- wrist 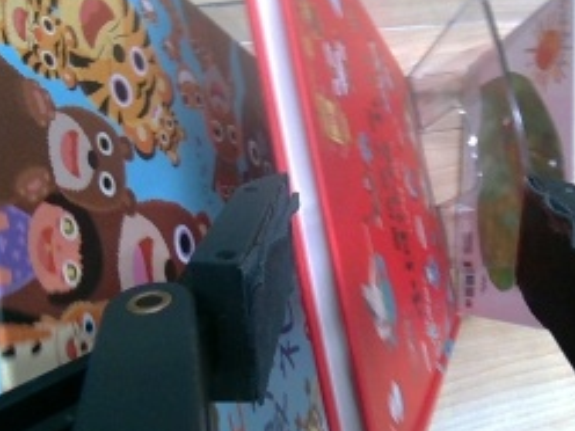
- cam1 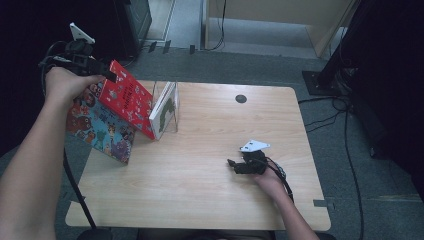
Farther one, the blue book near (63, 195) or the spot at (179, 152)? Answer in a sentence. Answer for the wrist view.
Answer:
As for the blue book near (63, 195) and the spot at (179, 152), the farther away is the spot at (179, 152).
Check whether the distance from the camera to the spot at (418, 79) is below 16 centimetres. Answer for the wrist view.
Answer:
no
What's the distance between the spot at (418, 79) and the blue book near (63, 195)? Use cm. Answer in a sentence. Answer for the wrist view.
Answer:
Measured in 3D, the distance from the spot at (418, 79) to the blue book near (63, 195) is 29.8 centimetres.
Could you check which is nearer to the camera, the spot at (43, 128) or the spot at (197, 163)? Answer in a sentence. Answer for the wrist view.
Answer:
Looking at the spot at (43, 128) and the spot at (197, 163), what sits nearer the lens is the spot at (43, 128).
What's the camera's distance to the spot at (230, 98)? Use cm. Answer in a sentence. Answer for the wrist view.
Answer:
In camera coordinates, the spot at (230, 98) has a depth of 21.2 centimetres.
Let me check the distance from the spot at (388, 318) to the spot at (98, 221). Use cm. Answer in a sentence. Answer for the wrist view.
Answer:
A string stretched from the spot at (388, 318) to the spot at (98, 221) would measure 8.3 centimetres.
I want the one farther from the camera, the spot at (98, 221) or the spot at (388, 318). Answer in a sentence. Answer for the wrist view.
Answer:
For the spot at (98, 221) versus the spot at (388, 318), the deeper object is the spot at (388, 318).
